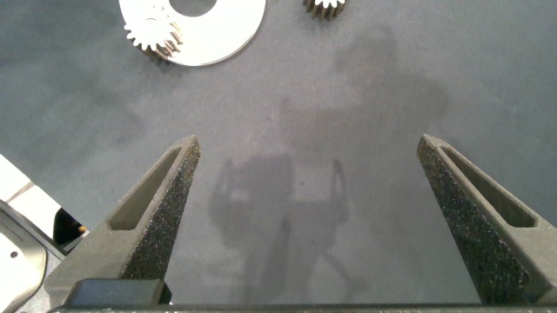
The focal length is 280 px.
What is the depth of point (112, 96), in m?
0.27
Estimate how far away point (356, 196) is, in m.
0.28
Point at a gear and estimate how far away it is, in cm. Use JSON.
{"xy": [155, 33], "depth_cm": 23.5}
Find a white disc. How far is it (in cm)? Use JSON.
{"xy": [219, 31], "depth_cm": 26.6}
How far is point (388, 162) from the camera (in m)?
0.28
